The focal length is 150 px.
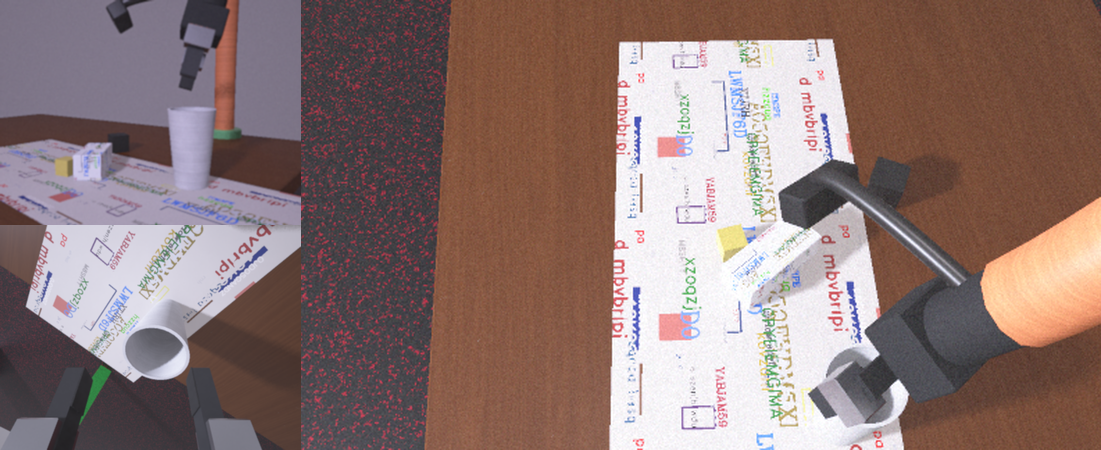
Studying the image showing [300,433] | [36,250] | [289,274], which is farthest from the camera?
[300,433]

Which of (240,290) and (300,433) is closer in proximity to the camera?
(240,290)

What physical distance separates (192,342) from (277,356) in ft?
0.432

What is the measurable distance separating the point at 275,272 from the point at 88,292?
0.858 ft

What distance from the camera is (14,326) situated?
147.1 centimetres

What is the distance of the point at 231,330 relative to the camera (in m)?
0.236

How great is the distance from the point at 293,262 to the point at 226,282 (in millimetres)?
72

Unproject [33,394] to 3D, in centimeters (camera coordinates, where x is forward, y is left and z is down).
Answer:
(209.2, 159.4, 78.3)

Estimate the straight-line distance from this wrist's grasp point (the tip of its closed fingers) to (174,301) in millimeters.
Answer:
143

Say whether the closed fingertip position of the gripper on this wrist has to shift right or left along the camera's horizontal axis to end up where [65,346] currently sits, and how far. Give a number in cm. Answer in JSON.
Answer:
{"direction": "left", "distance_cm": 80.7}

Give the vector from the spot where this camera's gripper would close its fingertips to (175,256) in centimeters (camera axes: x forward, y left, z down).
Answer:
(8.0, -4.2, -13.4)

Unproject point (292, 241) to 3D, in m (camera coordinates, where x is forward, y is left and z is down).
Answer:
(0.169, -0.156, -0.106)

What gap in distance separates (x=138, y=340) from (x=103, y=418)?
222.5 centimetres

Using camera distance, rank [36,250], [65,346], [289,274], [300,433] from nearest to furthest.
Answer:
[289,274] < [36,250] < [300,433] < [65,346]

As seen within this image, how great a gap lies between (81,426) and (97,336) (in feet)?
8.512

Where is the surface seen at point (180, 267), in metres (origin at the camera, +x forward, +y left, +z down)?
(0.205, -0.041, -0.093)

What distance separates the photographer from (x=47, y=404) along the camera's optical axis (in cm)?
216.0

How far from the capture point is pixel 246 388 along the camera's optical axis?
287mm

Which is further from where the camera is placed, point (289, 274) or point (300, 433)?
point (300, 433)

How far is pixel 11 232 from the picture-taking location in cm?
22.7

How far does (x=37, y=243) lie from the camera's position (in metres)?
0.228

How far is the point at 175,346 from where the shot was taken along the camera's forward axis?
0.197 m

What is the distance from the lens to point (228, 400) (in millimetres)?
312

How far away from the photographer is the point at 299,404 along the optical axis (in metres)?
0.282

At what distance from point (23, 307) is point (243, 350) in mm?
1681

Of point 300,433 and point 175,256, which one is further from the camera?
point 300,433

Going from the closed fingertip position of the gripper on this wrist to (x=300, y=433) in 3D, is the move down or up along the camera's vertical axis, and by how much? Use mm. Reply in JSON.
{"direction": "down", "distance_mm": 172}
